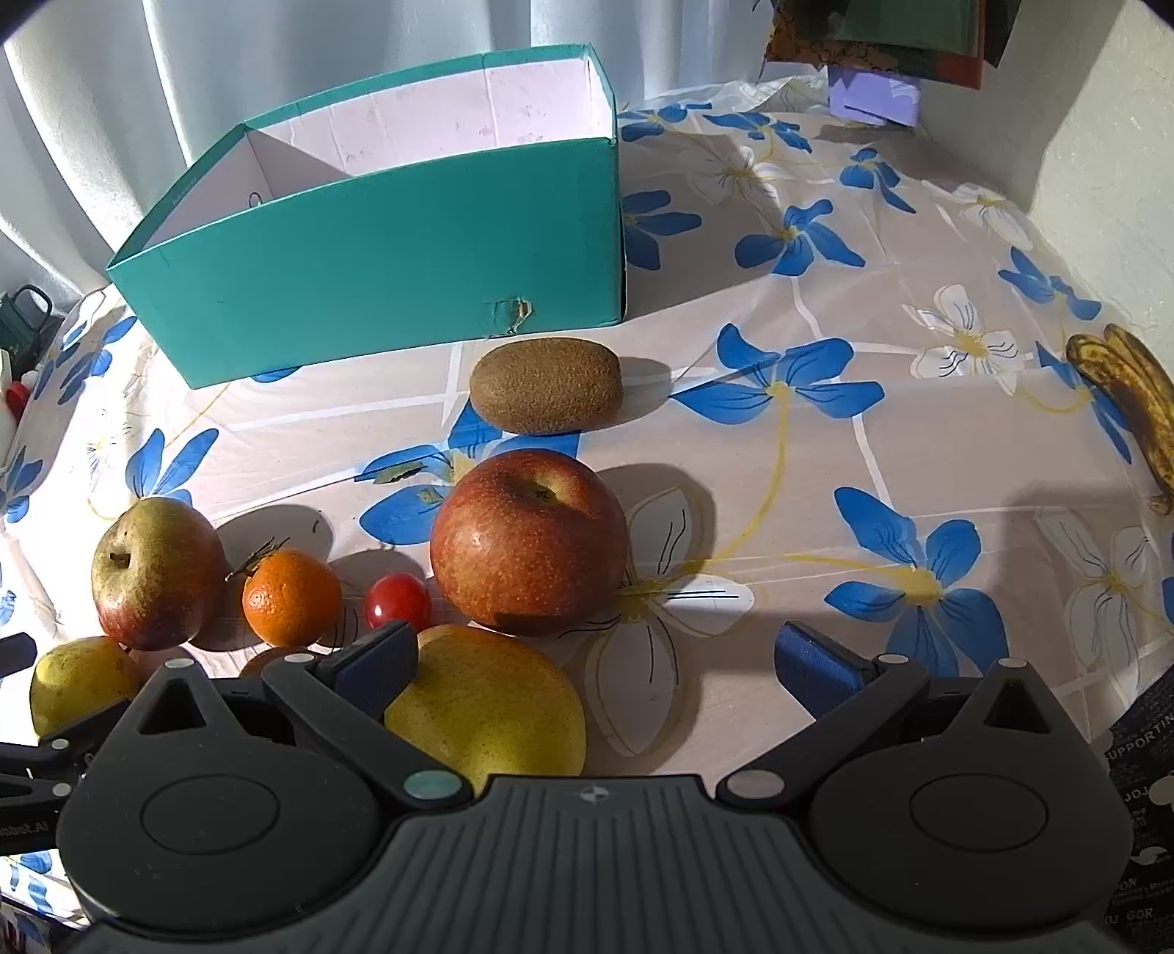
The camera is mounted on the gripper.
<question>Which half of the photo, left or right, would you crop off to keep the part of the teal box at <381, 265>?</question>
<answer>right</answer>
<question>If the image were rotated 180 degrees, which side of the mandarin at <292, 594> would the kiwi be on, right or left?</question>
<answer>left</answer>
<question>Would the yellow fruit at <492, 705> need a longer hook than the kiwi to pull it in to the camera?</question>
<answer>no</answer>
<question>From the camera's view, is the claim 'the mandarin at <292, 594> is not left of the red apple' mistaken?</question>
<answer>yes</answer>
